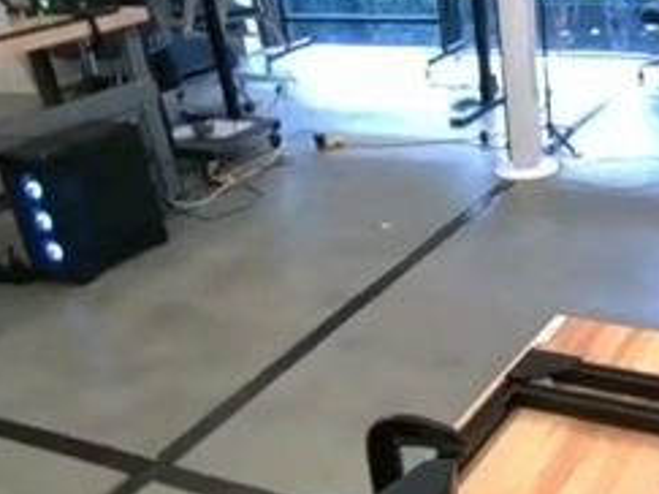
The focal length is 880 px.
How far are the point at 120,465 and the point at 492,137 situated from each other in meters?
2.52

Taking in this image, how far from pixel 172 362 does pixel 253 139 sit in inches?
71.55

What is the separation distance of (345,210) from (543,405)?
2822 mm

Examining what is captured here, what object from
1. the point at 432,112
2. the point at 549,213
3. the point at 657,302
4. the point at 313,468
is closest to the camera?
the point at 313,468

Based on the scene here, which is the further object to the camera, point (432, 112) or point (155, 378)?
point (432, 112)

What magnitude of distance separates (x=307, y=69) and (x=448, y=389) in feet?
11.84

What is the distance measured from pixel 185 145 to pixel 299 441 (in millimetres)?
2256

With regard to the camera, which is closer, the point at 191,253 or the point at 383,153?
the point at 191,253

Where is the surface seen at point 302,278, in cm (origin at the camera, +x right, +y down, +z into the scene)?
(-7.9, 11.1, 314.6)

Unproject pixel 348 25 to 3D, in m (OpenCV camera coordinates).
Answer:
(0.146, -1.298, 5.486)

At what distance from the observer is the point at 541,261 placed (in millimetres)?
2950

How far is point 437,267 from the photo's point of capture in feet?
9.97

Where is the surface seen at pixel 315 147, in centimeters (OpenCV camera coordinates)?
(-4.0, -47.0, 444.9)

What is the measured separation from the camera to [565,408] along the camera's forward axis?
0.83 meters

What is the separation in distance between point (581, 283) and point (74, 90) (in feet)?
7.28

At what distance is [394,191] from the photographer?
3762 mm

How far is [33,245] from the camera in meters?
3.38

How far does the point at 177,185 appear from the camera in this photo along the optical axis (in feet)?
12.77

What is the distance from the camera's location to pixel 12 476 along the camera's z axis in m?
2.35

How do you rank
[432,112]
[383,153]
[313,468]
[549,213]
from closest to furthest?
1. [313,468]
2. [549,213]
3. [383,153]
4. [432,112]

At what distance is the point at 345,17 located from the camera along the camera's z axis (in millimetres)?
5472

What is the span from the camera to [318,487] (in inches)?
81.69

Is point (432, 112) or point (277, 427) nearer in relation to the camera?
point (277, 427)
